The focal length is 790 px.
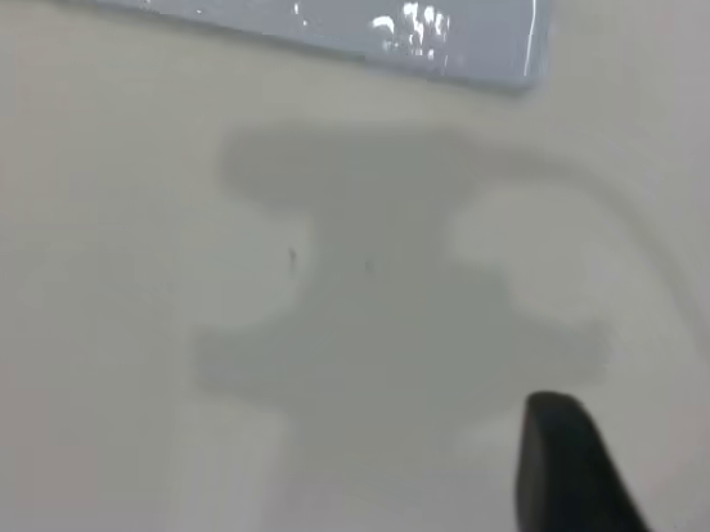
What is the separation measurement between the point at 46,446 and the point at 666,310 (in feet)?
0.757

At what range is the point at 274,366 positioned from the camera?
0.940 ft

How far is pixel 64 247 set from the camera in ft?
0.912

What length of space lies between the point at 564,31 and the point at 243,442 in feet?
0.611

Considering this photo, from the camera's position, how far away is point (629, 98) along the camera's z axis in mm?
279

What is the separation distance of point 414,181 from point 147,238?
3.81 inches

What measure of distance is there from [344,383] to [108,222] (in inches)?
4.00

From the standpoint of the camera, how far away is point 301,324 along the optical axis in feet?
0.935

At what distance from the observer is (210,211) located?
0.915 feet

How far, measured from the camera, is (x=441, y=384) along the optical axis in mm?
290

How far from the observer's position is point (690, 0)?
0.278 m

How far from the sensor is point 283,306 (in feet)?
0.931

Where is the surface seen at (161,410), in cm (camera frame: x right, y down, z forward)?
(-7.0, 5.3, 28.7)

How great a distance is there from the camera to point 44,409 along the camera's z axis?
28.6cm

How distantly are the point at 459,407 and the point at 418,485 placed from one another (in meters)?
0.033

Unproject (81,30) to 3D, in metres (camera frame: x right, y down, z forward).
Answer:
(-0.093, -0.080, 0.270)

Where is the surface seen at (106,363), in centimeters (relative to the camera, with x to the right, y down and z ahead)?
(-8.9, 3.5, 28.4)

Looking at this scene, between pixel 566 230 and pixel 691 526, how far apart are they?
0.404ft
